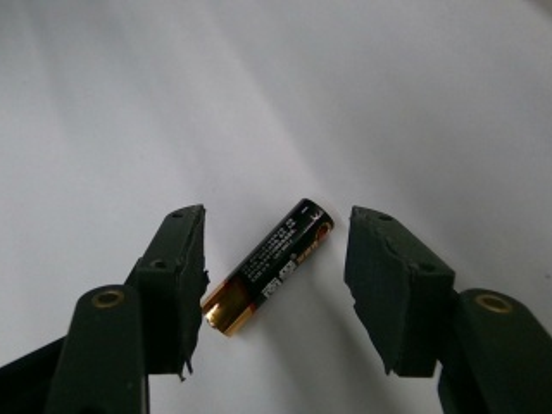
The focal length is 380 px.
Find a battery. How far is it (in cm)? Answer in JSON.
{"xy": [269, 264], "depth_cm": 11.4}
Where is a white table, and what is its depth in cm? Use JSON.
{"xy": [47, 130], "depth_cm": 16.9}
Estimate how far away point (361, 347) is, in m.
0.114
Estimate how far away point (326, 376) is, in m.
0.114
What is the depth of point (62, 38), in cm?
18.6
